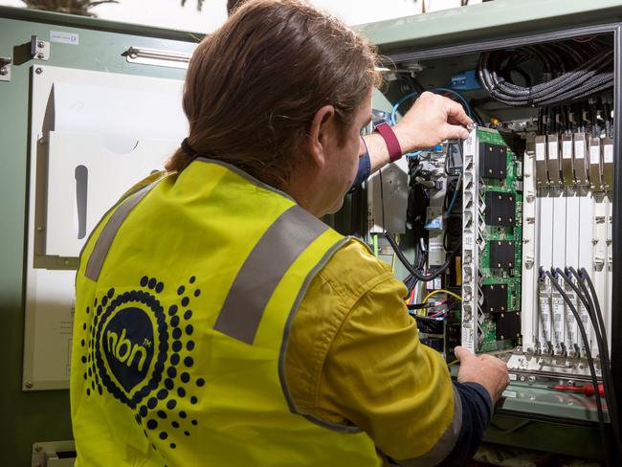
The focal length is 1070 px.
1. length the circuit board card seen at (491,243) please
about 38 cm
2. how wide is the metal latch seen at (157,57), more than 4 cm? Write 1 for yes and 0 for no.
0
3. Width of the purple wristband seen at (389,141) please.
about 2 cm
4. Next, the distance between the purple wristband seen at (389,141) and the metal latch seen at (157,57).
about 42 cm
